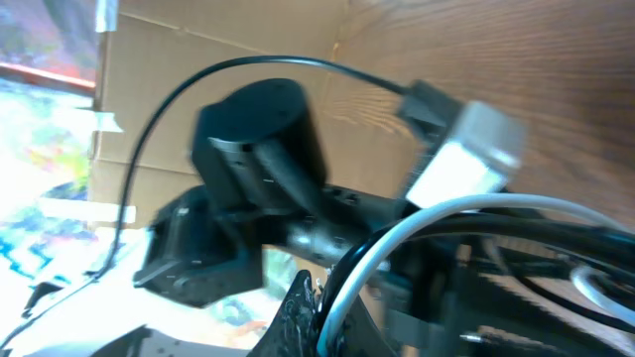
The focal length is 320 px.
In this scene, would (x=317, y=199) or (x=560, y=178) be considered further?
(x=560, y=178)

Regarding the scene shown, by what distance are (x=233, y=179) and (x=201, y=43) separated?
2.676 feet

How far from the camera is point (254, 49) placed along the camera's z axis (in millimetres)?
898

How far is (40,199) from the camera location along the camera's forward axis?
891mm

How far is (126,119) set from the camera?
874 millimetres

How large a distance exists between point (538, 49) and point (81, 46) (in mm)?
969

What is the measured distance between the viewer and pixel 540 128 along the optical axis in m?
0.312

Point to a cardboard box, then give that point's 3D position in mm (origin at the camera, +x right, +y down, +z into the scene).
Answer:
[167,52], at (-392, -333, 851)

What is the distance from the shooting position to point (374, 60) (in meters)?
0.691

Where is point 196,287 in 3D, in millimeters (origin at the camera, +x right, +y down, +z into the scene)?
(-77, 72, 210)

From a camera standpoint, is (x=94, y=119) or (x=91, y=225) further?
(x=91, y=225)

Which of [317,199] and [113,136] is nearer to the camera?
[317,199]

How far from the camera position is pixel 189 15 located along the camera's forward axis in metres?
0.841

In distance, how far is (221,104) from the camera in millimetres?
187

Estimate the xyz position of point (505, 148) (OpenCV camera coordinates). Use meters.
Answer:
(0.076, -0.012, 0.128)

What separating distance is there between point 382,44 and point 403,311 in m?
0.626

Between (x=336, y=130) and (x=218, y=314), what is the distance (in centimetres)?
77.7

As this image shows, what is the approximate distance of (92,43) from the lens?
0.810m
